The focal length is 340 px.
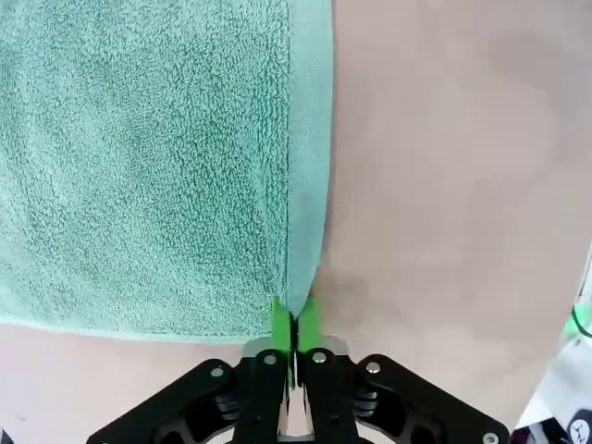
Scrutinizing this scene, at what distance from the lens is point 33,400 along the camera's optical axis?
0.216 meters

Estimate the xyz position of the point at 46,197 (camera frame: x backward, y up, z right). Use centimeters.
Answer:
(-14.2, 1.6, -13.0)

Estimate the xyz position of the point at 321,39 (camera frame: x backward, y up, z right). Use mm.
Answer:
(-114, 72, 10)

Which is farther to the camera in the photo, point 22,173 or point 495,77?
point 22,173

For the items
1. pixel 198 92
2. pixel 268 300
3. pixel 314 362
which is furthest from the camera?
pixel 268 300

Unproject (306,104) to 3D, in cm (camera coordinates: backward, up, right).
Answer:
(-12.3, 4.8, 0.5)

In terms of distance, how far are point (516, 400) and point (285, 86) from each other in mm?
249

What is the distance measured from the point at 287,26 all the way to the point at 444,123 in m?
0.073

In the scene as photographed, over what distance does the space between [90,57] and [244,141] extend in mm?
84

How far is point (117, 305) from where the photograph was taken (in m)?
0.162

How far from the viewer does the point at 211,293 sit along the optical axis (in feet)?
0.511

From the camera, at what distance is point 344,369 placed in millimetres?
101

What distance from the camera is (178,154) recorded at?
0.132m

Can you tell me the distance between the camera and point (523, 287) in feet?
0.485

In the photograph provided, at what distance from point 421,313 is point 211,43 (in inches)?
6.07

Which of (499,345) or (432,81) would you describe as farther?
(499,345)

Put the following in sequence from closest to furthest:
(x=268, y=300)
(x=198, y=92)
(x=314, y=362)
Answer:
1. (x=314, y=362)
2. (x=198, y=92)
3. (x=268, y=300)

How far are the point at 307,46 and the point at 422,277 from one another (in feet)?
0.366

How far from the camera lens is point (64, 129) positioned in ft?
0.422

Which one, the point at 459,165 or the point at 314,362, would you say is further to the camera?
the point at 459,165

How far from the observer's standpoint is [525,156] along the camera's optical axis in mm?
125

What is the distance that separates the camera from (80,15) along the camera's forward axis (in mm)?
109

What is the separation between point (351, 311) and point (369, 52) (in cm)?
11.5
